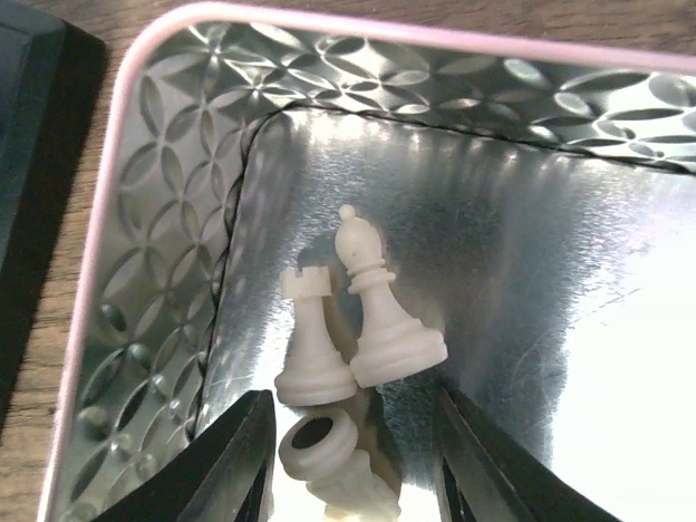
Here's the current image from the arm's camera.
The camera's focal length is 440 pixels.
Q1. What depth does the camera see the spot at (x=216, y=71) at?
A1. 7.1 centimeters

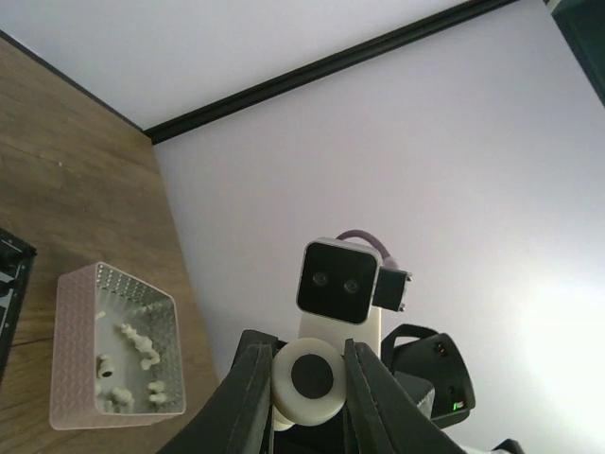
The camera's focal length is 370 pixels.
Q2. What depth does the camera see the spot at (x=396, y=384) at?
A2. 6.9 centimeters

